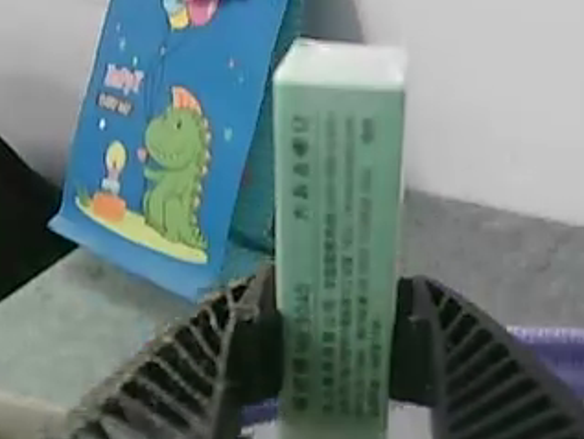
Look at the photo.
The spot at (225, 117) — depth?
21.0 in

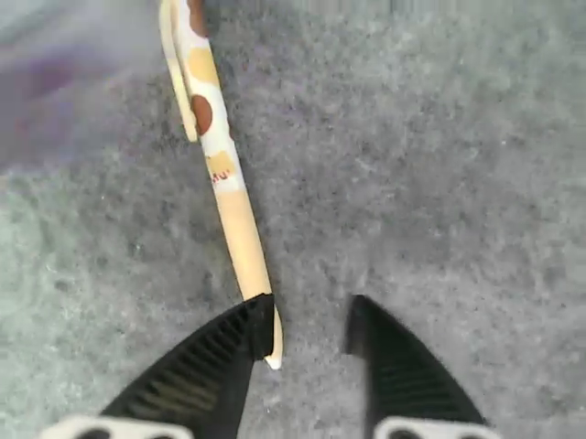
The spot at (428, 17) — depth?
5.2 in

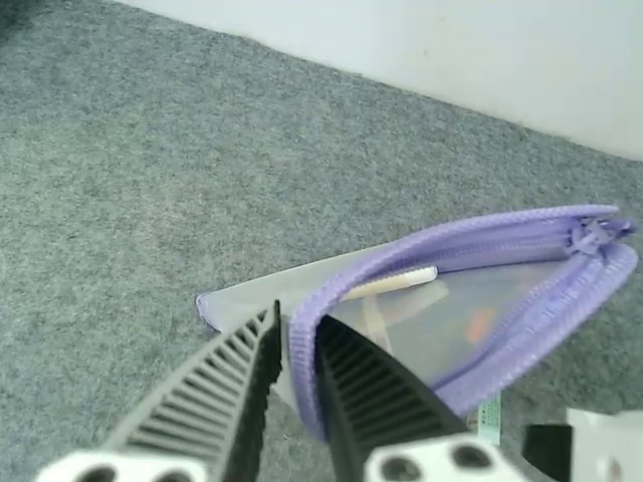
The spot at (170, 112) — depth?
14.5 in

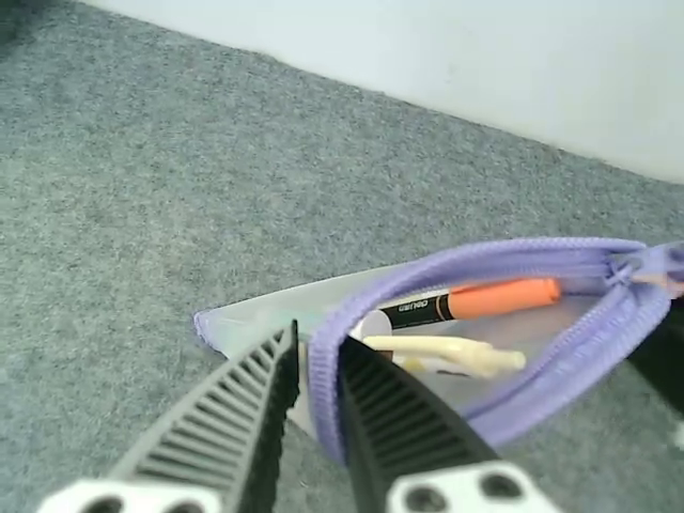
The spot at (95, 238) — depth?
12.4 in

